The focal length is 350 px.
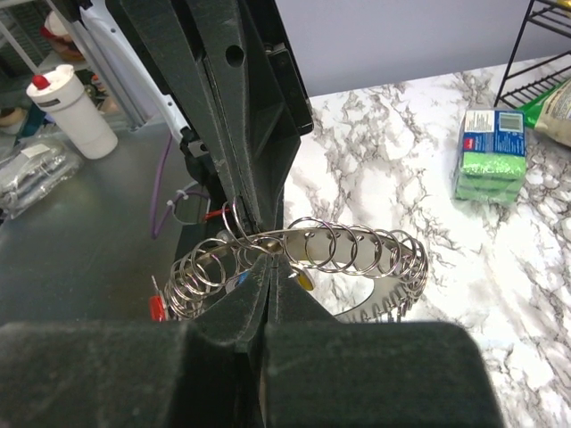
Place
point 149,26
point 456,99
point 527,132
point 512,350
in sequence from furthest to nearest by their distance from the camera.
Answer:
point 456,99, point 527,132, point 512,350, point 149,26

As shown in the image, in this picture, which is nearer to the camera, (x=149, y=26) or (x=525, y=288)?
(x=149, y=26)

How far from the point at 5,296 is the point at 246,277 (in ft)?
2.013

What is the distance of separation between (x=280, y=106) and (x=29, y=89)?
2.143 ft

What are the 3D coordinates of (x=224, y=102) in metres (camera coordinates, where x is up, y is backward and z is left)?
(0.050, -0.153, 0.028)

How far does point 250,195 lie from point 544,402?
36.4 centimetres

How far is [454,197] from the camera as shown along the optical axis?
1.613ft

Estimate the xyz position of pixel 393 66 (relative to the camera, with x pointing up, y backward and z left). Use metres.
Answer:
(0.299, -0.697, -0.211)

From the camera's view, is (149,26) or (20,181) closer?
(149,26)

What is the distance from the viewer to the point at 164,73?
155 mm

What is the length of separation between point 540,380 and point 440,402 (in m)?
0.414

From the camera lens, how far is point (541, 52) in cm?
66.0

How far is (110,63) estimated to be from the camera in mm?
680

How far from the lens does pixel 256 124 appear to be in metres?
0.176

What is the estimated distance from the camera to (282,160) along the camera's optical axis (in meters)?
0.191

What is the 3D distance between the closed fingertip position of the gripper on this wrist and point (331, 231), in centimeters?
2.8

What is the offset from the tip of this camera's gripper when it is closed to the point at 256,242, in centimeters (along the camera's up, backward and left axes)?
(0.8, -0.1, 0.7)

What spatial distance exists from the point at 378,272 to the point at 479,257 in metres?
0.333

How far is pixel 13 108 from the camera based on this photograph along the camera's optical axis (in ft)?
7.375

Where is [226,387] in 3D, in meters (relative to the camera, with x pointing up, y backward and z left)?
(-0.026, -0.053, 0.009)

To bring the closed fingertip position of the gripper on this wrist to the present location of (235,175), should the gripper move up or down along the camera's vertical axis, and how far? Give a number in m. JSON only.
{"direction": "up", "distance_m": 0.037}

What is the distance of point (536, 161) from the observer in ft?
1.647

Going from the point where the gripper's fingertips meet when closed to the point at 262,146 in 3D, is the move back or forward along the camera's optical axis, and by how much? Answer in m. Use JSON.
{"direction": "forward", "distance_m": 0.019}

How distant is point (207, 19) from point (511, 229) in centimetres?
44.8

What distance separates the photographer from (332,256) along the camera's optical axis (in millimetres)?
154

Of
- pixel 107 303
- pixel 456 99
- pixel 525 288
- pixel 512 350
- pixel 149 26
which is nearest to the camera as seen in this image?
pixel 149 26

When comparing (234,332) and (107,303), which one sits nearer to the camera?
(234,332)
